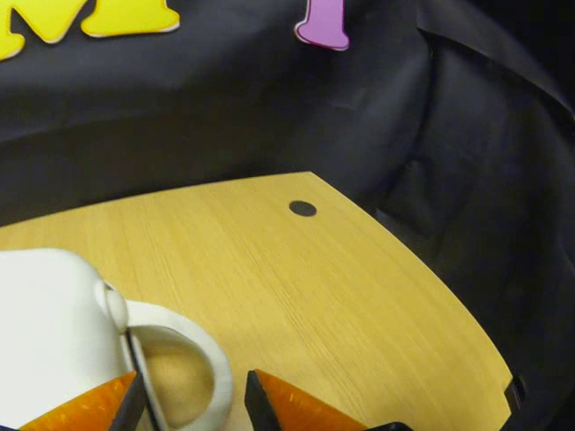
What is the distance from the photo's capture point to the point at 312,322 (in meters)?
0.33

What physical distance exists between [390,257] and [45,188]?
1.999ft

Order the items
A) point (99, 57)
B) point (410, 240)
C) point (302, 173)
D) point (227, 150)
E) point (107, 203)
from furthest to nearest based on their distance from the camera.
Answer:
1. point (410, 240)
2. point (302, 173)
3. point (227, 150)
4. point (107, 203)
5. point (99, 57)

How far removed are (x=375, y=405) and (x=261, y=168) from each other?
513 mm

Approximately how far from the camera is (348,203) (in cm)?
60.4

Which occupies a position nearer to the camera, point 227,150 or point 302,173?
point 227,150

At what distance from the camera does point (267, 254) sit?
1.364 feet

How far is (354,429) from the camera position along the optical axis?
2.94 inches

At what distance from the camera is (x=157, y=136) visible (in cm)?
41.6

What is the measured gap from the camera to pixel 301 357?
286mm

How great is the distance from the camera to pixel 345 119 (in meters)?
0.62

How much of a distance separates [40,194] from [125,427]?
0.46m

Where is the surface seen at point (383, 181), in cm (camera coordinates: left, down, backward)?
(-28.7, -11.8, -79.9)

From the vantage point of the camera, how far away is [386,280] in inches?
16.88

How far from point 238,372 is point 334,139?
576 millimetres

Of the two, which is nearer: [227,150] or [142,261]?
[142,261]

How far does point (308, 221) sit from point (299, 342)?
0.855 ft

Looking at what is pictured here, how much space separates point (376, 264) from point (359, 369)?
213 mm

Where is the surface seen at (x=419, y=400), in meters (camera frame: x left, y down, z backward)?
(-0.196, 0.243, -0.259)

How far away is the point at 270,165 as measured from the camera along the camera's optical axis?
23.32 inches

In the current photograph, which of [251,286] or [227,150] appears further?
[227,150]

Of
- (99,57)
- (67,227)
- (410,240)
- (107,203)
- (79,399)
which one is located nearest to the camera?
(79,399)

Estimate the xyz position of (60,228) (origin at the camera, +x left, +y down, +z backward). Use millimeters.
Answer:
(359, 11, -345)
